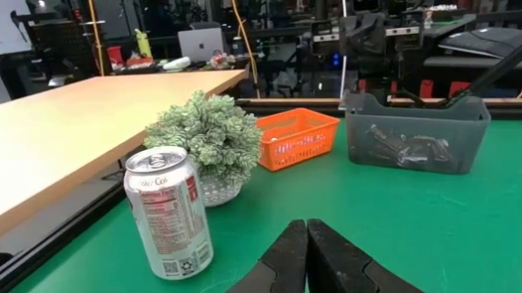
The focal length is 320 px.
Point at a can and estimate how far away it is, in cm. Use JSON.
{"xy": [162, 188], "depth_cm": 26.9}
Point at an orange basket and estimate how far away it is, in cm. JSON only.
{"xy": [306, 140], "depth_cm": 52.3}
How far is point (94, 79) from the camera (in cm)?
141.2
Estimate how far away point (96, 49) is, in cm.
211.9
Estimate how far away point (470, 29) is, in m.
1.122
